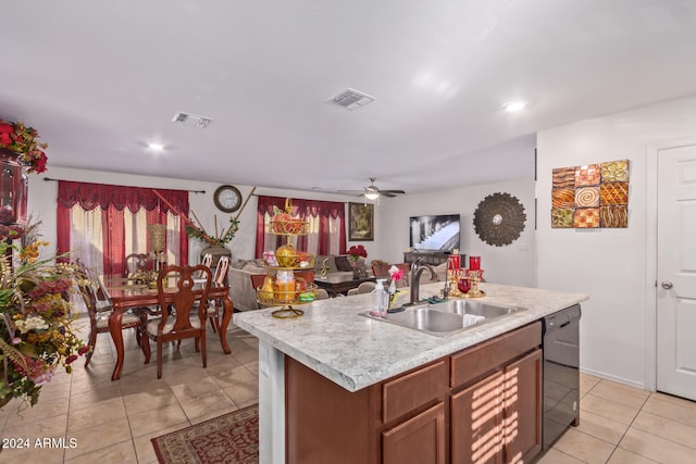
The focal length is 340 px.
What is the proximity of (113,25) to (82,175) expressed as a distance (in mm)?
4748

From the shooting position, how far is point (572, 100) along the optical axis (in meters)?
2.61

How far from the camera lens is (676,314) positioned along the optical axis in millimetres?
2666

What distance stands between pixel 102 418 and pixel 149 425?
0.38 metres

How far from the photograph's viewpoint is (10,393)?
89 cm

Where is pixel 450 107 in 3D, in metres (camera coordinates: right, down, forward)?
(0.83, -1.01, 2.75)

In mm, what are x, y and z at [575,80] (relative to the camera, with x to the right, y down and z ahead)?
(1539, -1021, 2287)

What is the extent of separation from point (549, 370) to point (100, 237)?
629 centimetres

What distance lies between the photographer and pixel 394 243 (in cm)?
890

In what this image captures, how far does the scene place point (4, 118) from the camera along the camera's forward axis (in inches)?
117

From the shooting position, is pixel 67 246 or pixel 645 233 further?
pixel 67 246

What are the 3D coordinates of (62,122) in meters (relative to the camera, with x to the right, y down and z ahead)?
(-2.61, -1.01, 3.10)

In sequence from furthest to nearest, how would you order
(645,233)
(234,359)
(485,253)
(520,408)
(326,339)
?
1. (485,253)
2. (234,359)
3. (645,233)
4. (520,408)
5. (326,339)

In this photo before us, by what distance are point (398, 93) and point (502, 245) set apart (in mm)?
5180

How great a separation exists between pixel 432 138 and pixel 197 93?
2.34m

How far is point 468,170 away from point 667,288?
3.13 m

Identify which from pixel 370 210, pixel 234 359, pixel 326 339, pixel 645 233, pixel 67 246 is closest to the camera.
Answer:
pixel 326 339

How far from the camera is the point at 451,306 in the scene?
2.21m

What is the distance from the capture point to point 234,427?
7.54 ft

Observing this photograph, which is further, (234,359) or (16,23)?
(234,359)

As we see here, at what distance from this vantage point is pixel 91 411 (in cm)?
248

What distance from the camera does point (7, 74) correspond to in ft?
7.22

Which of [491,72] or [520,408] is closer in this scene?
[520,408]
